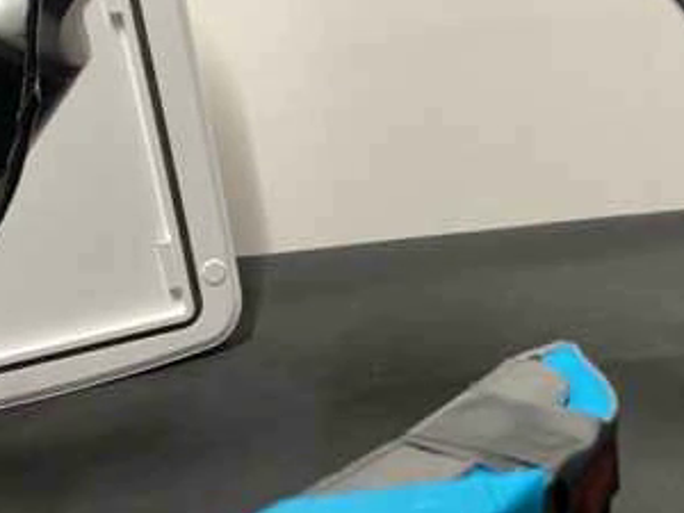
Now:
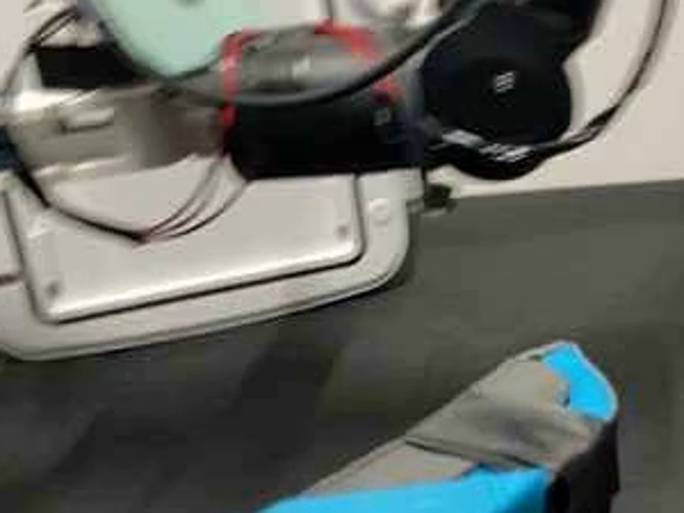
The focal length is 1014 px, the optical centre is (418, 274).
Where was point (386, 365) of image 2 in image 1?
[216, 428]
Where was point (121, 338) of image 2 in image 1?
out of view
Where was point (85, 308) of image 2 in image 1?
out of view
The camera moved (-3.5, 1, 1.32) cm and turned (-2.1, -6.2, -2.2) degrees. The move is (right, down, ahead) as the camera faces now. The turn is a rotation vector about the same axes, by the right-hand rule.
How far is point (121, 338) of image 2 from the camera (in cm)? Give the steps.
Match in image 1: out of view, so can't triangulate
Estimated depth ≈ 64.1 cm
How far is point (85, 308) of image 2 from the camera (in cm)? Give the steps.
Match in image 1: out of view, so can't triangulate
Estimated depth ≈ 63.4 cm
